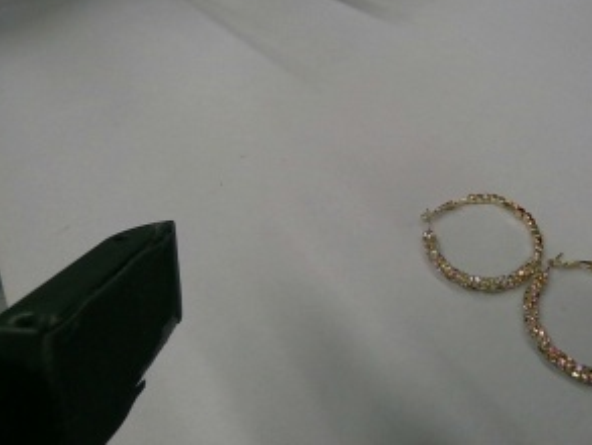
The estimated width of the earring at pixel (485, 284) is 4.3cm.
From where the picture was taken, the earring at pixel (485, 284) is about 15.4cm away.
